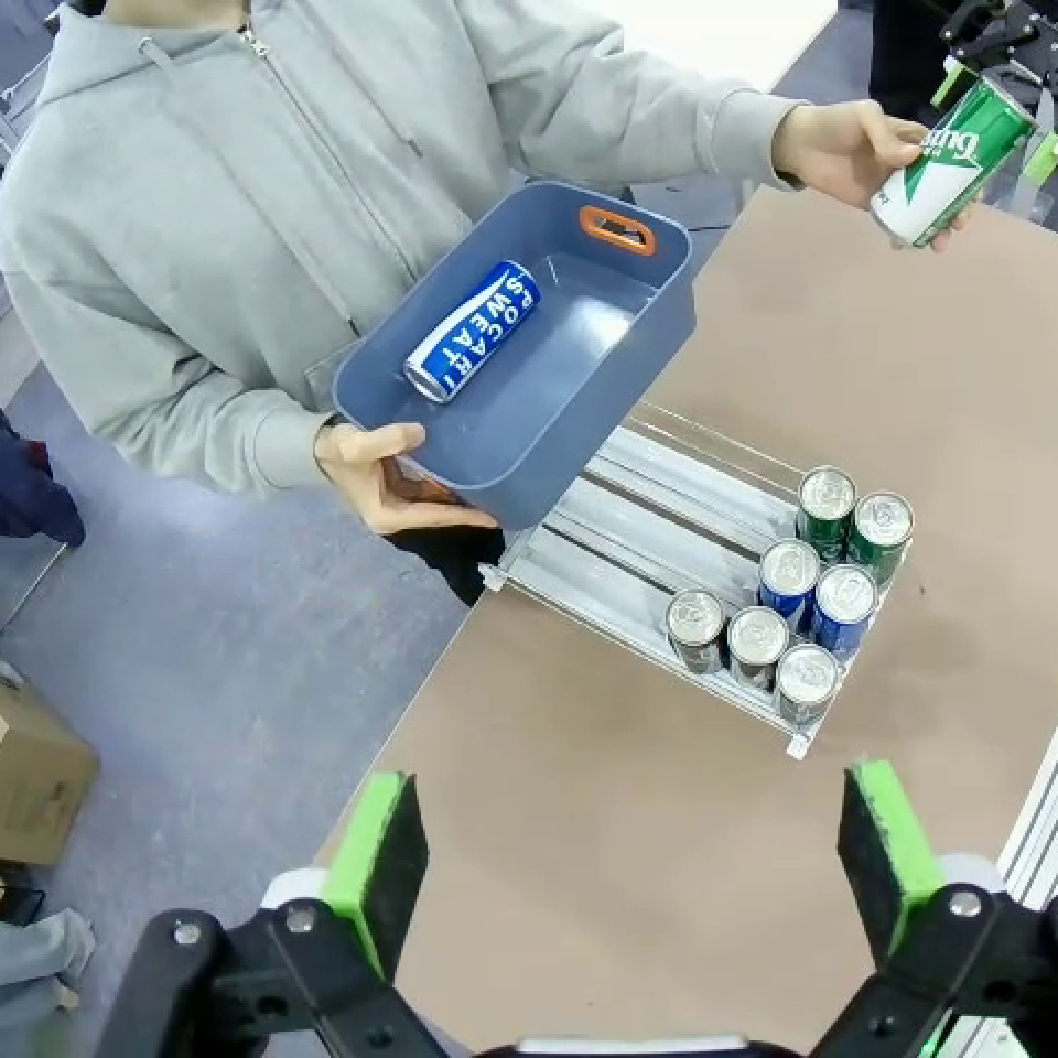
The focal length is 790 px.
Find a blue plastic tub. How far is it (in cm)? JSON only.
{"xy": [494, 441], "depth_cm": 65.5}
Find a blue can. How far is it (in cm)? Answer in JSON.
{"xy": [441, 364], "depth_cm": 63.5}
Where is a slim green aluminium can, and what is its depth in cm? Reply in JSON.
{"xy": [986, 126], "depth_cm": 43.2}
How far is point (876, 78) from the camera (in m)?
2.085
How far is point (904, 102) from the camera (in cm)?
211.8
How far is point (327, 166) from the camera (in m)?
0.572
